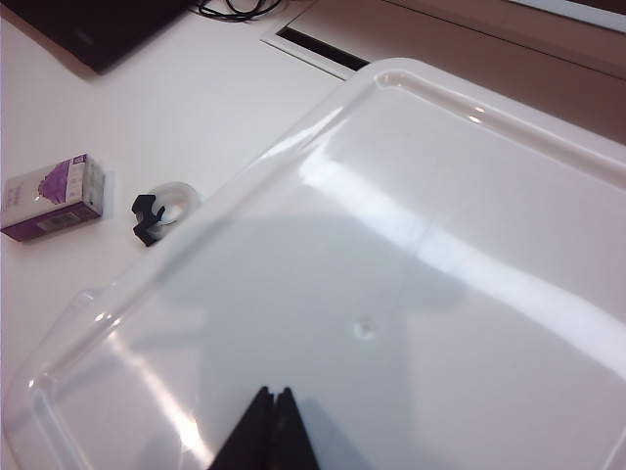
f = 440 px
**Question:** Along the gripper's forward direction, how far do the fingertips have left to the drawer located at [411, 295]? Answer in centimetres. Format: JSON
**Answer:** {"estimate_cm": 15.0}

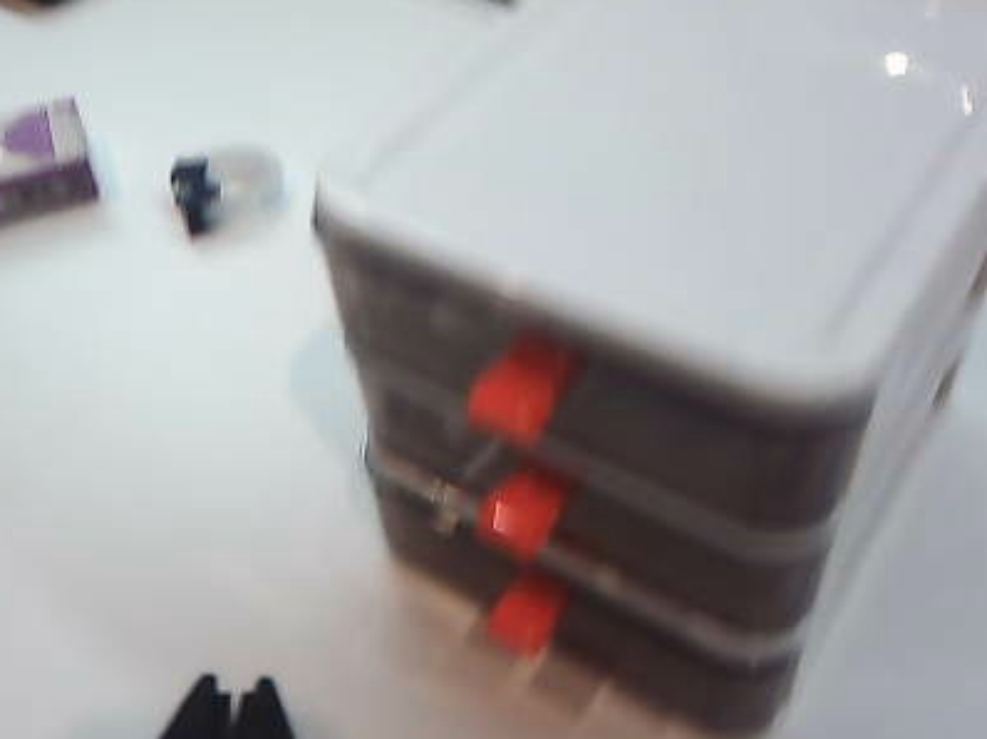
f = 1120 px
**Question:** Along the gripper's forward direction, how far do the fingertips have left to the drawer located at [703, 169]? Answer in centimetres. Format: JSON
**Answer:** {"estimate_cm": 16.9}

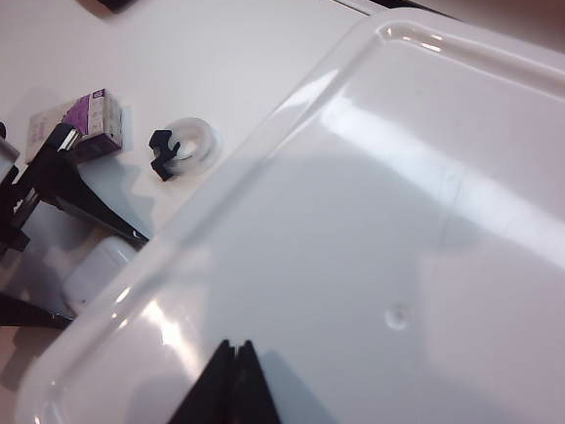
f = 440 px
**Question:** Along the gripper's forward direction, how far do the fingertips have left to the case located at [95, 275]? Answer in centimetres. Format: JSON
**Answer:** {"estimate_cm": 16.6}

